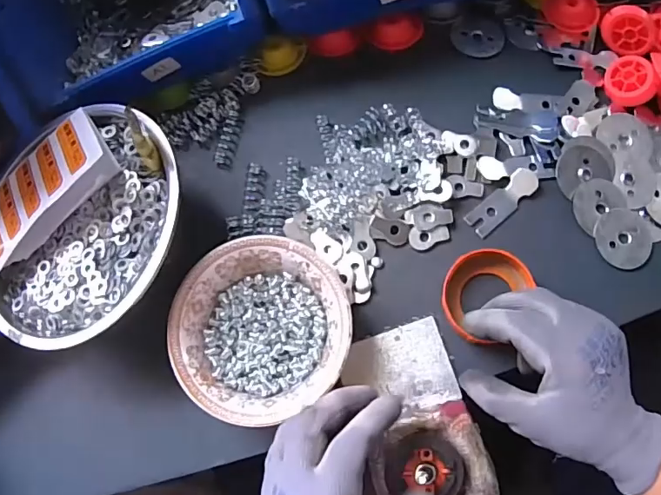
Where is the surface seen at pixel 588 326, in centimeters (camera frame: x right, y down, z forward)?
(15.8, 4.5, 29.7)

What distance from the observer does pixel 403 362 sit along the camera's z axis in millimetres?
353

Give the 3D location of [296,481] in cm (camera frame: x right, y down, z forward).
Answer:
(-1.9, 12.4, 26.4)

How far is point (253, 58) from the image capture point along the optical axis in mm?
437

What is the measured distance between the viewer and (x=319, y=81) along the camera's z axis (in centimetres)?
43.1

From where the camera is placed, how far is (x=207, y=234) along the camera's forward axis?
40.4 centimetres

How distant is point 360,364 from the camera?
0.360 m

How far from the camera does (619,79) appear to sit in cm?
38.3

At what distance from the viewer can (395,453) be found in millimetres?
308

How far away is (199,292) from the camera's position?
14.10 inches

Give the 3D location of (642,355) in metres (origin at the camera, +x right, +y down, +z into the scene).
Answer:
(0.313, 0.100, 0.462)

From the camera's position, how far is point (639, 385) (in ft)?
1.480

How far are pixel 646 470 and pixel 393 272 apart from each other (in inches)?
8.66
